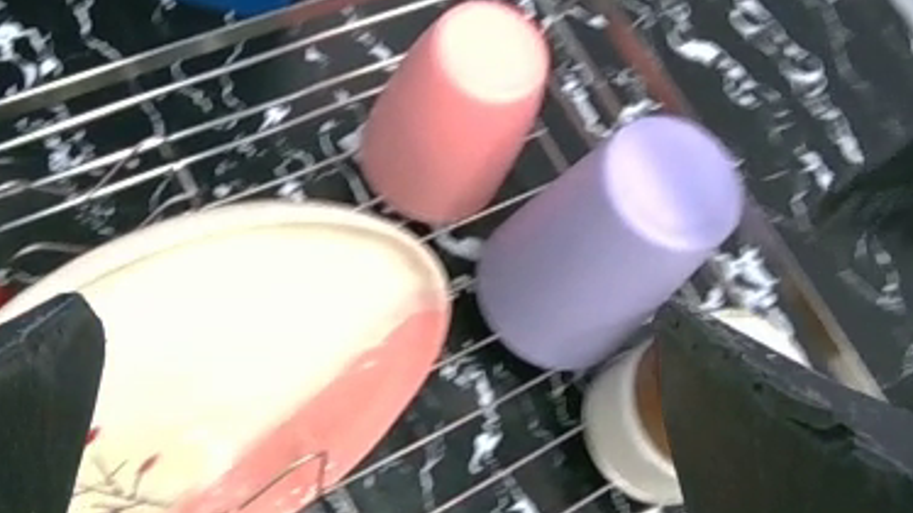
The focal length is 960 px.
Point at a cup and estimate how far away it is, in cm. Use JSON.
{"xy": [450, 120], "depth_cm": 41.9}
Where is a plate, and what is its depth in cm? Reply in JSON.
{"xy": [277, 328], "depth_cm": 33.4}
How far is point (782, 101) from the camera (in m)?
0.616
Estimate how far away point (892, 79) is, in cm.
64.6
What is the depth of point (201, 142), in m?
0.514
